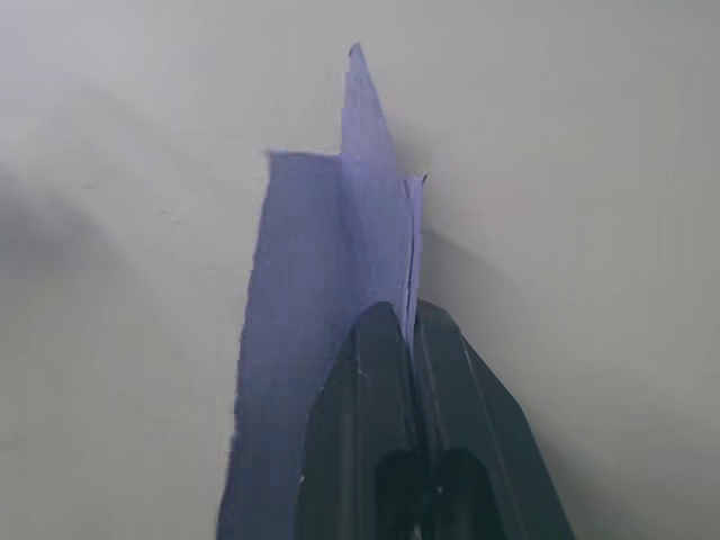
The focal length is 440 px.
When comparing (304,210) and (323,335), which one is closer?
(323,335)

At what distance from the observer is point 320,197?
5.28 inches

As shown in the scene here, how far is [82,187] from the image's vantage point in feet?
0.608

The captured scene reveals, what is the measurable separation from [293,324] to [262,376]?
14 mm

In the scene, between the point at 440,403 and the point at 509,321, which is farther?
the point at 509,321

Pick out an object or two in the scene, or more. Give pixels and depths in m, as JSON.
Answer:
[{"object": "airplane", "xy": [362, 225], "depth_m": 0.117}]

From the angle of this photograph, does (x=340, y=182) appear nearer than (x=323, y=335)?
No

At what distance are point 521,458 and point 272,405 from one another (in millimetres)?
52

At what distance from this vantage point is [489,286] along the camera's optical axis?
0.121m

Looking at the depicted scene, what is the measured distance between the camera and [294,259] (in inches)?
4.74

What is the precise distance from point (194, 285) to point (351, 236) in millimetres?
52

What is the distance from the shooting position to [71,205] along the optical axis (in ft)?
0.587

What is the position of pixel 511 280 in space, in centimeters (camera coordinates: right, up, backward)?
(4.2, -0.4, -12.2)

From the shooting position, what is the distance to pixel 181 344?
12.0cm

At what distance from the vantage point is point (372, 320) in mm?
77

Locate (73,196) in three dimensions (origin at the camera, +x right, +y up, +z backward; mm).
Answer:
(-120, 29, -182)

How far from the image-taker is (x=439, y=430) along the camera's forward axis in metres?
0.060
